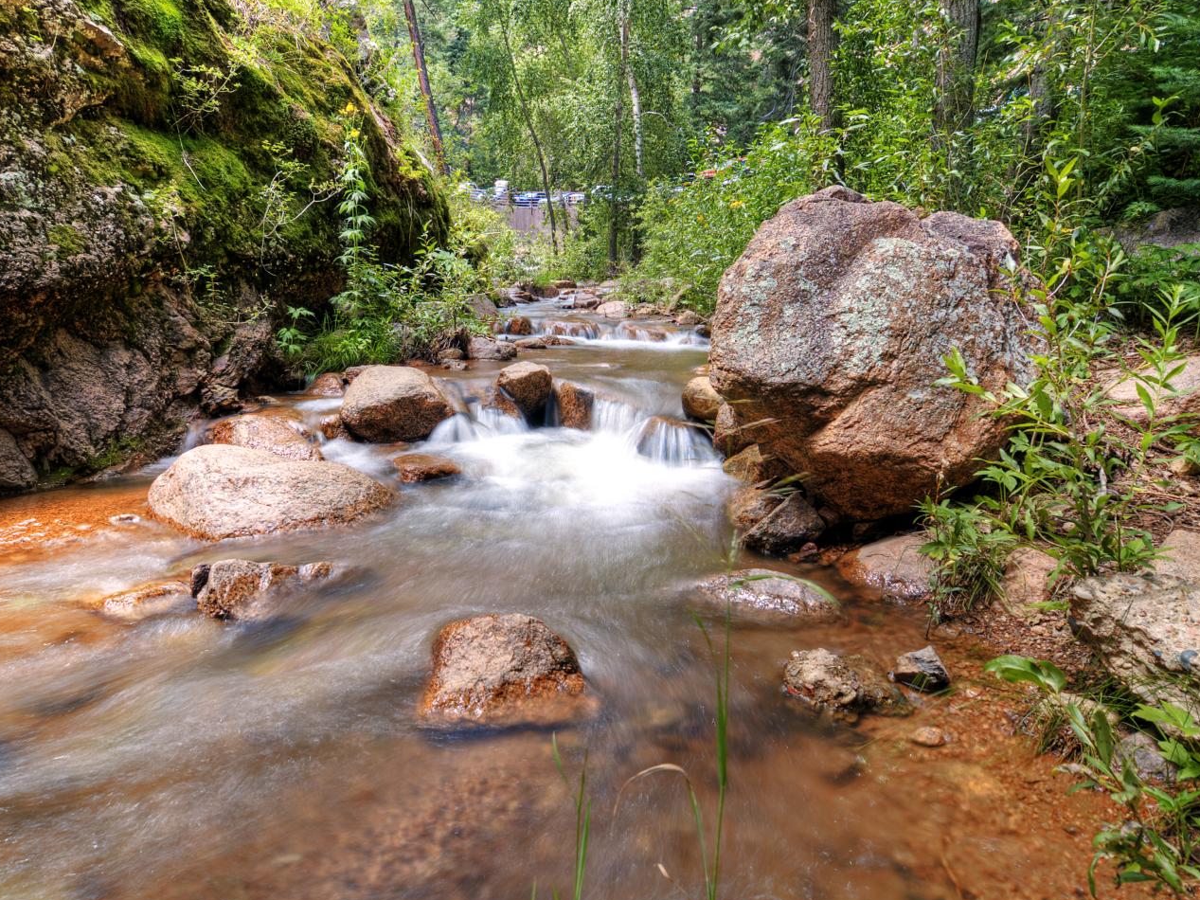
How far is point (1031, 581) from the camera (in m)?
2.793
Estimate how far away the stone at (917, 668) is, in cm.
238.7
